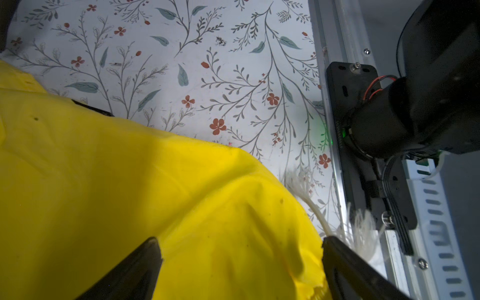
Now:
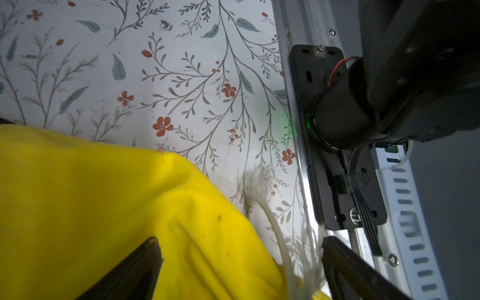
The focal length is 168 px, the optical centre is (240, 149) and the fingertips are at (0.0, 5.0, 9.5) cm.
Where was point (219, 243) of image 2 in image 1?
[281, 221]
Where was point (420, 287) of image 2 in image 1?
[449, 293]
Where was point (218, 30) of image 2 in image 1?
[264, 47]
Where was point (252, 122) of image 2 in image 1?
[293, 128]
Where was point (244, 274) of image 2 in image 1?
[300, 248]
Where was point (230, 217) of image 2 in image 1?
[289, 201]
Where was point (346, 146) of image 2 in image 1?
[381, 155]
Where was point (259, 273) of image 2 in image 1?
[311, 249]
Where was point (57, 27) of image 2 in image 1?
[137, 41]
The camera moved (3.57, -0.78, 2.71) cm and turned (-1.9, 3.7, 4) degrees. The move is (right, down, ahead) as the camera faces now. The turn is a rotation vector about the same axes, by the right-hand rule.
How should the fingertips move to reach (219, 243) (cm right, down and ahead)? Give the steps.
In image 1: (281, 221)
Lens distortion: small
Without the rotation = (281, 221) rotated by (1.9, -3.7, -4) degrees = (274, 211)
Disparity in x = 274 - 219 = 55 px
Pixels from centre = 274 - 240 = 34 px
Depth = (focal length × move right - pixels from centre × move ahead) / disparity = (168 × 3.57 - 34 × 2.71) / 55 = (599.76 - 92.14) / 55 = 507.62 / 55 = 9.2 cm
Right of the camera ≈ -1.2 cm
Down from the camera ≈ 4.9 cm
Offset = (right, down, depth) - fingertips = (-1.2, 4.9, 9.2) - (0.0, 5.0, 9.5) = (-1.2, -0.1, -0.3) cm
Would the fingertips close on that exact spot? yes
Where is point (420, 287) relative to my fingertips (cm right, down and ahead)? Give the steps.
In image 1: (449, 293)
Lens distortion: small
Without the rotation = (449, 293) rotated by (1.9, -3.7, -4) degrees = (427, 261)
Disparity in y = 261 - 287 = -26 px
Pixels from centre = 261 - 149 = 112 px
Depth = (focal length × move down - pixels from centre × move ahead) / disparity = (168 × (-0.78) - 112 × 2.71) / (-26) = (-131.04 - 303.52) / (-26) = -434.56 / (-26) = 16.7 cm
Right of the camera ≈ 18.0 cm
Down from the camera ≈ 12.9 cm
Offset = (right, down, depth) - fingertips = (18.0, 12.9, 16.7) - (0.0, 5.0, 9.5) = (18.0, 7.9, 7.2) cm
Would the fingertips close on that exact spot? no
